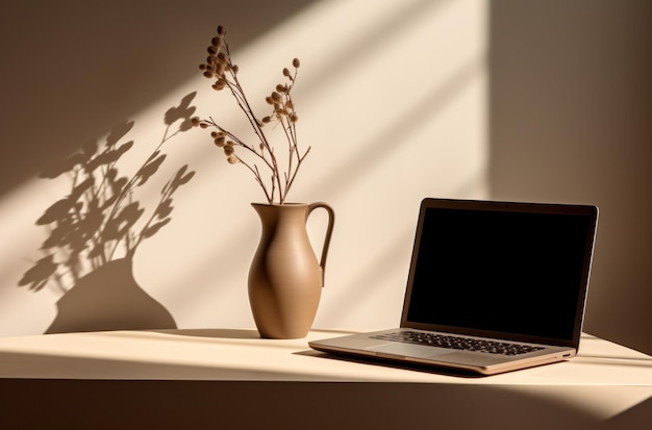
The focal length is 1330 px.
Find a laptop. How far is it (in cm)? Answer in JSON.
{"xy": [487, 287], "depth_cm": 198.9}
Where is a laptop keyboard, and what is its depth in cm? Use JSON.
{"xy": [458, 342], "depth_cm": 190.8}
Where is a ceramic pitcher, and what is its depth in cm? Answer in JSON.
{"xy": [286, 271], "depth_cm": 201.4}
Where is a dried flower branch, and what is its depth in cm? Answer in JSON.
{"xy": [276, 115], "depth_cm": 212.5}
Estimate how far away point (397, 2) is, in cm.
219.1
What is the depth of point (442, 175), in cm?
221.9
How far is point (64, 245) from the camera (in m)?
2.094
